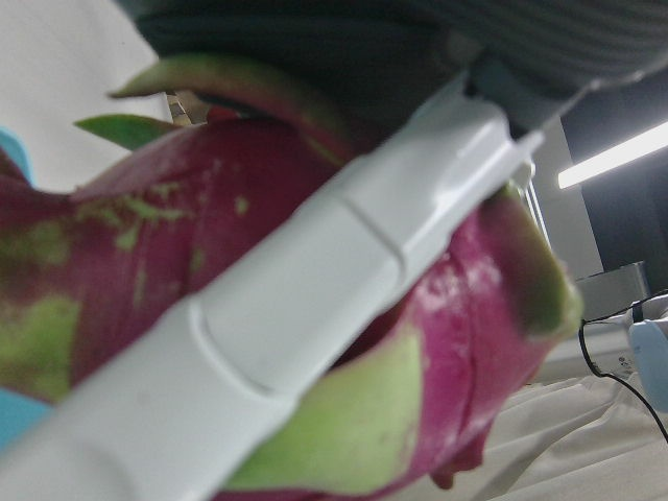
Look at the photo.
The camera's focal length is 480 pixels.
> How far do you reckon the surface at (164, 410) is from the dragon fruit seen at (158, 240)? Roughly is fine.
About 3cm
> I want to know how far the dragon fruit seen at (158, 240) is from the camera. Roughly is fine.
About 8cm
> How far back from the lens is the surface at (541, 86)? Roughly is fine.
About 7cm
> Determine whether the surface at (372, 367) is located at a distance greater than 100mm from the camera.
No
